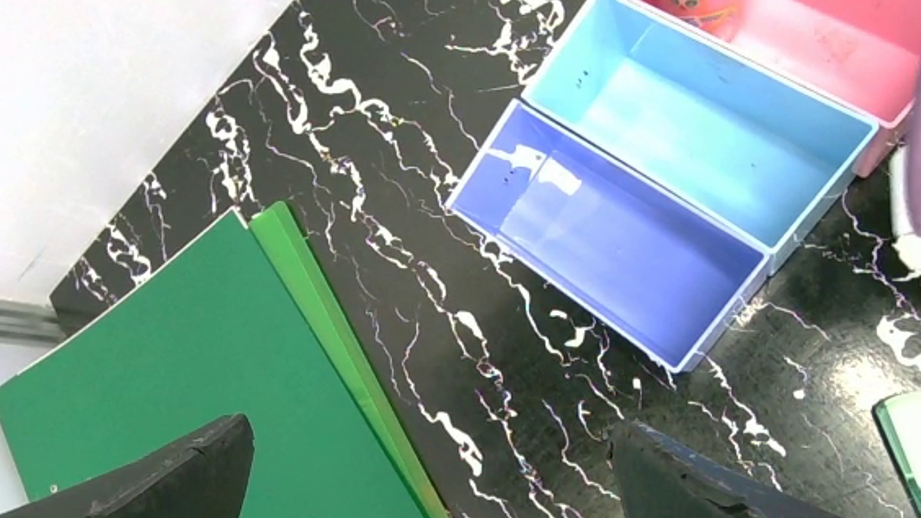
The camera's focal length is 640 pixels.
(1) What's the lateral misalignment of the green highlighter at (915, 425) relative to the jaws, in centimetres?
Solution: right by 24.7 centimetres
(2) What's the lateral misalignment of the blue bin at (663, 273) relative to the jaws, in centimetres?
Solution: right by 13.9 centimetres
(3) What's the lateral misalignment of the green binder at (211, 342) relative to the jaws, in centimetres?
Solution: left by 18.7 centimetres
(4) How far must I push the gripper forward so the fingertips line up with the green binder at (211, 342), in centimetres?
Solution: about 25.8 centimetres
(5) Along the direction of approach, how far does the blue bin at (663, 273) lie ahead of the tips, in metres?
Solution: about 0.210 metres
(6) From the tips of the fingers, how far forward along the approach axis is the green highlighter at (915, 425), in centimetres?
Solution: about 10.0 centimetres
